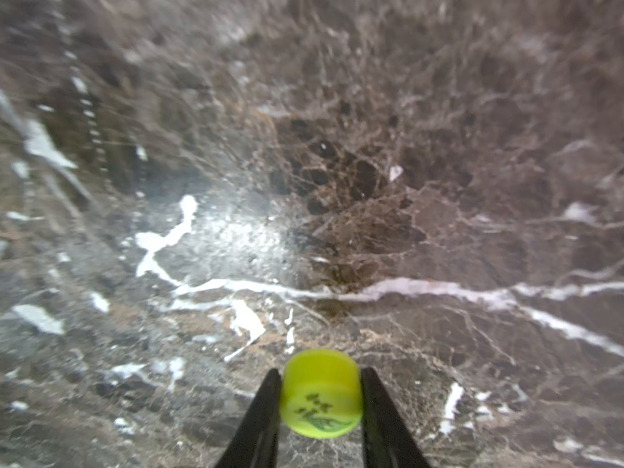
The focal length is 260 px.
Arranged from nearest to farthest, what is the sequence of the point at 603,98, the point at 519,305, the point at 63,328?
the point at 603,98
the point at 519,305
the point at 63,328

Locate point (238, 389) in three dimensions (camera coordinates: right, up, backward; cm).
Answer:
(-4.1, -8.1, -14.6)

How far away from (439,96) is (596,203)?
0.068 metres

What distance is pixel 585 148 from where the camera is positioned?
8.3cm

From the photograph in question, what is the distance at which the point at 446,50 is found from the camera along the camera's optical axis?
2.99 inches

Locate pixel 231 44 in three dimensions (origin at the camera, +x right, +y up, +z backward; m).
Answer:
(-0.025, 0.054, -0.081)

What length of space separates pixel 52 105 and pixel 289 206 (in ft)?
0.288

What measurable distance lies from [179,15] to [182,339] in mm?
126

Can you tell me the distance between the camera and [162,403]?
6.18 inches

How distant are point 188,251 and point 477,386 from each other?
0.497 feet

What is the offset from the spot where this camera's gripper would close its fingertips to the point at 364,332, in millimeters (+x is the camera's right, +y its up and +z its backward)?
(21, 8, -27)

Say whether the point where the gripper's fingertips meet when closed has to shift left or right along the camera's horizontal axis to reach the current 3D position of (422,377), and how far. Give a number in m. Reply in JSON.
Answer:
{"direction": "right", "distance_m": 0.053}

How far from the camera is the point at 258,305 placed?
0.397 feet

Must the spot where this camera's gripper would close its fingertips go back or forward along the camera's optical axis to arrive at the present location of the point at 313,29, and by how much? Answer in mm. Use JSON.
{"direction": "back", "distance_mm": 17}

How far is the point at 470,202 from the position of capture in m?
0.093

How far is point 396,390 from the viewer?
0.136 metres

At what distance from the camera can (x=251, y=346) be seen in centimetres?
13.1

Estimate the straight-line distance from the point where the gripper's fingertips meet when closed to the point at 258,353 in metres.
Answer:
0.049

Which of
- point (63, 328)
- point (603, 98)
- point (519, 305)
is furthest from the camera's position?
point (63, 328)

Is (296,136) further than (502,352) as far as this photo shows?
No

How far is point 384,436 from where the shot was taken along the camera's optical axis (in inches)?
2.51

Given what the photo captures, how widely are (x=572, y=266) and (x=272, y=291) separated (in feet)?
0.400

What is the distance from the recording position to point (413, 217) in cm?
9.8

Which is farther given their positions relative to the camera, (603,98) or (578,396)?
(578,396)

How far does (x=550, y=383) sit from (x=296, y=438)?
5.51 inches

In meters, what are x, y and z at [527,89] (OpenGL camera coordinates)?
(0.066, 0.041, -0.078)

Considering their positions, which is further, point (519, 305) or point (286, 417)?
point (519, 305)
